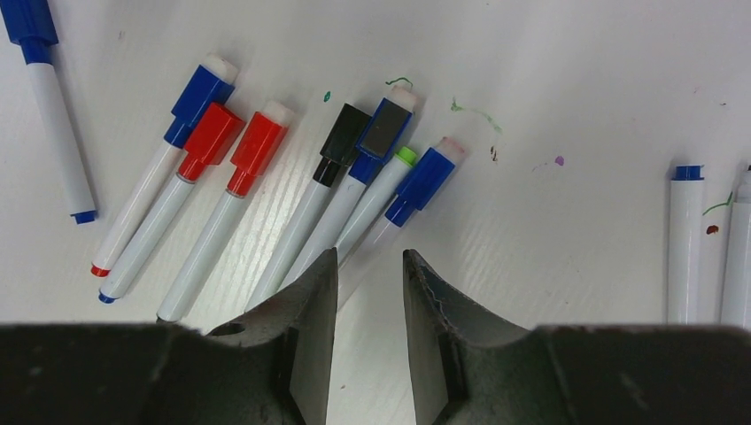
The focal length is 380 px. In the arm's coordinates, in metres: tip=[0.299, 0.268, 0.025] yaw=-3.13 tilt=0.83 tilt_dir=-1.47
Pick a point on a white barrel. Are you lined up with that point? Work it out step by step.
White barrel: at (305, 214)
Spot straight below the gripper: (373, 250)
Gap right in the image ~ -0.029 m
Gap up in the image ~ 0.015 m
Image right, in the arm's axes = (cos(yaw), sin(yaw)) = (cos(-3.13), sin(-3.13)) = (-1.000, -0.012)
Image up, in the arm's axes = (-sin(yaw), cos(yaw)) = (0.012, -1.000)
Move = gap right * image right + gap up * image up = -0.029 * (-1.000, -0.012) + 0.015 * (0.012, -1.000) = (0.029, -0.015) m
Goal = tip + move = (0.299, 0.268) + (0.029, -0.015) = (0.328, 0.253) m
Length of the move = sqrt(0.029**2 + (-0.015)**2) = 0.033 m
Lined up (within 0.02 m)? 0.033 >= 0.02, so no
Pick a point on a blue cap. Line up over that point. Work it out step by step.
Blue cap: at (207, 90)
Spot straight below the gripper: (373, 250)
Gap right in the image ~ -0.066 m
Gap up in the image ~ 0.067 m
Image right, in the arm's axes = (cos(yaw), sin(yaw)) = (cos(-3.13), sin(-3.13)) = (-1.000, -0.012)
Image up, in the arm's axes = (-sin(yaw), cos(yaw)) = (0.012, -1.000)
Move = gap right * image right + gap up * image up = -0.066 * (-1.000, -0.012) + 0.067 * (0.012, -1.000) = (0.067, -0.066) m
Goal = tip + move = (0.299, 0.268) + (0.067, -0.066) = (0.366, 0.202) m
Length of the move = sqrt(0.067**2 + (-0.066)**2) = 0.094 m
Lined up before moving (within 0.02 m)? 0.094 >= 0.02, so no
